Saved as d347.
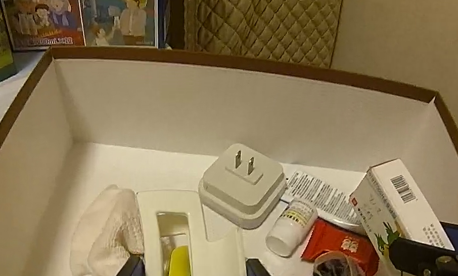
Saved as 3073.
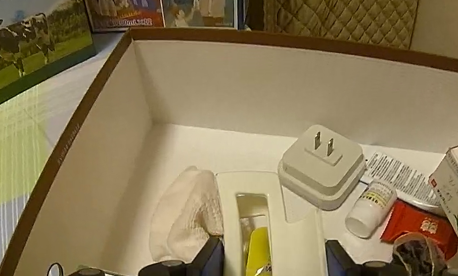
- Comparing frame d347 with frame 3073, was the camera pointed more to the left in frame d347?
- No.
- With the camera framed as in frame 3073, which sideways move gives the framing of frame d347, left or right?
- Right.
